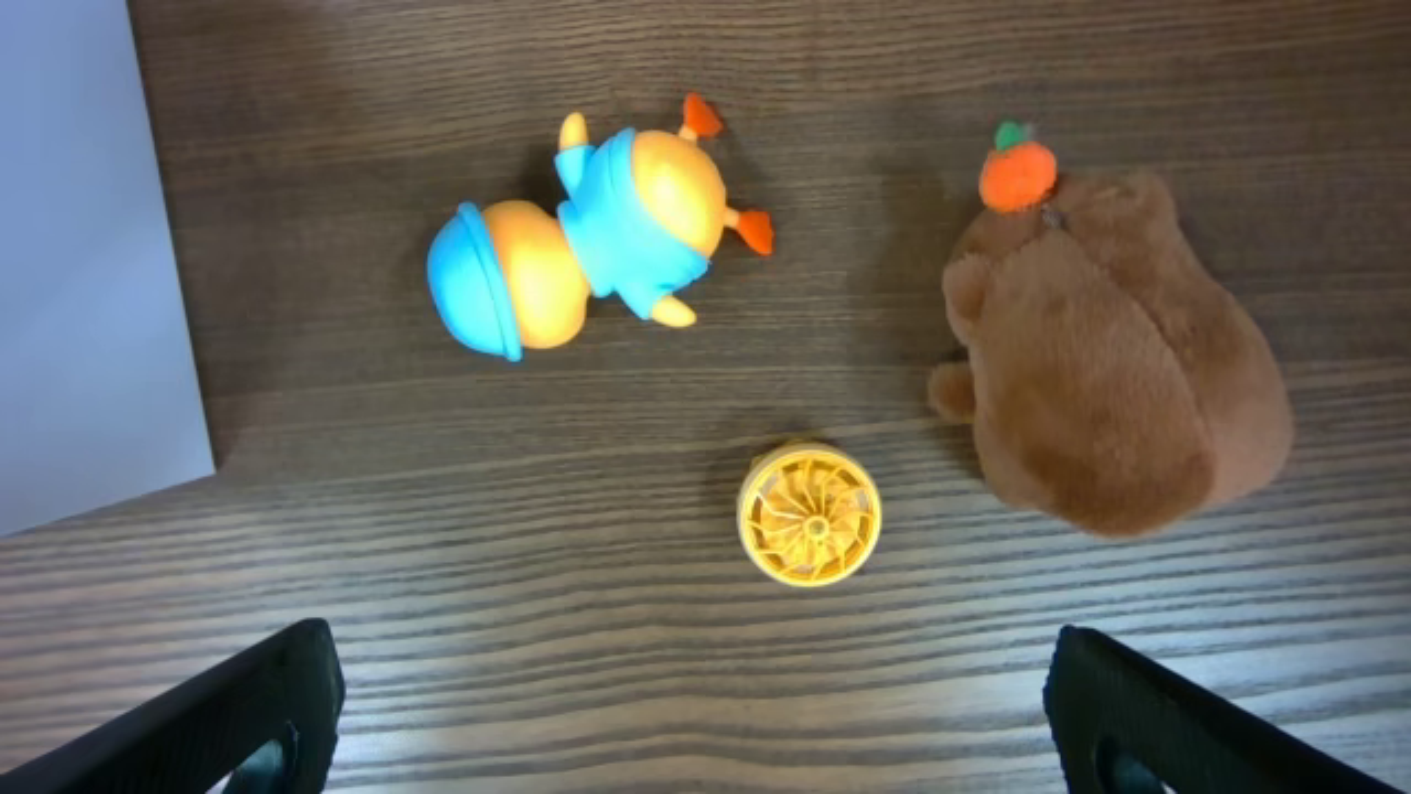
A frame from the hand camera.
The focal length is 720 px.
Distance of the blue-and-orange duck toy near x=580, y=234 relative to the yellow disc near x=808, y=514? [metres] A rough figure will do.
About 0.12 m
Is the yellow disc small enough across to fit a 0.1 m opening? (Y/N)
Y
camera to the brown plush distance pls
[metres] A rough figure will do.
About 0.19 m
